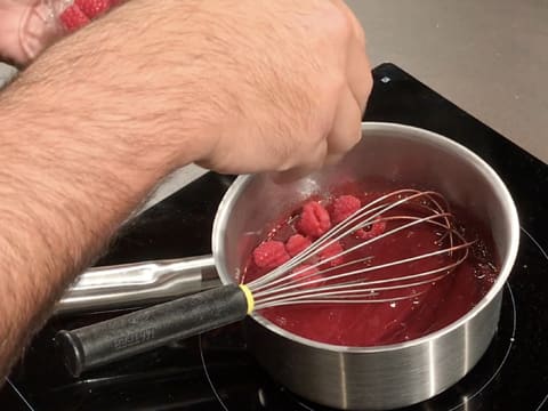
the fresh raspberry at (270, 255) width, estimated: 2.0 centimetres.
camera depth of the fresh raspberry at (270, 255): 88.4 centimetres.
